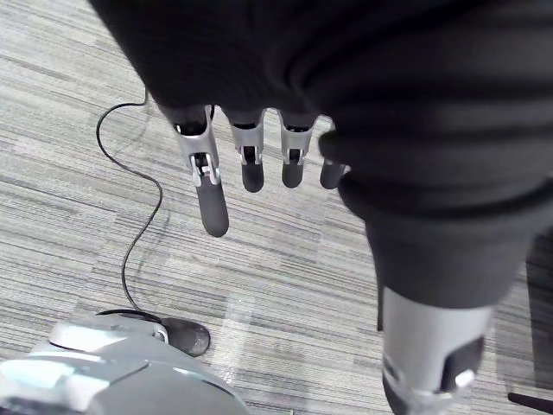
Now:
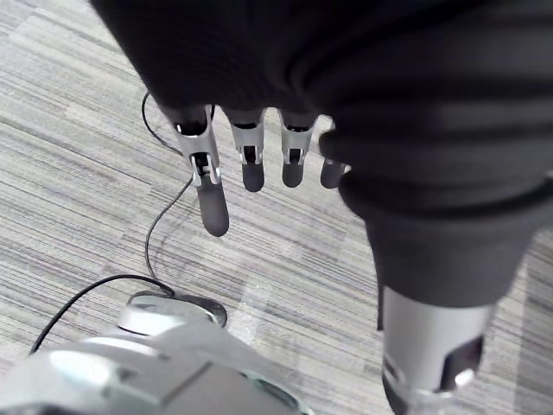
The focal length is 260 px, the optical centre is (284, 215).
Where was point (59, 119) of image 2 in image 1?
[8, 156]
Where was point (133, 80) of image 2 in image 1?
[84, 106]
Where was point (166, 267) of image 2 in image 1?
[143, 295]
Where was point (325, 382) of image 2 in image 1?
[318, 383]
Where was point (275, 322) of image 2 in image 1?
[262, 332]
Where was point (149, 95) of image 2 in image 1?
[103, 119]
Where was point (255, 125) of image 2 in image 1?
on the gripper
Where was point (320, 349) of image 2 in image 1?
[309, 352]
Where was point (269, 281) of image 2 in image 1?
[251, 293]
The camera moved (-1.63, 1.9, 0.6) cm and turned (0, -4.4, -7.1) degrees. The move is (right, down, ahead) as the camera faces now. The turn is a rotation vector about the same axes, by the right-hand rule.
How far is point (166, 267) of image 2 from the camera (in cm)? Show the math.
Same point in image 1: (143, 295)
Lens distortion: small
Corrected for the turn = (143, 295) rotated by (0, 4.4, 7.1) degrees = (159, 276)
Disparity in y = 276 - 267 = 9 px, too small to triangulate
Depth by eye ≈ 54.7 cm
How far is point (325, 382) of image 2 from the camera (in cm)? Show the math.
Same point in image 1: (318, 383)
Lens distortion: small
Corrected for the turn = (318, 383) rotated by (0, 4.4, 7.1) degrees = (317, 389)
Disparity in x = 317 - 325 = -8 px, too small to triangulate
Depth by eye ≈ 57.7 cm
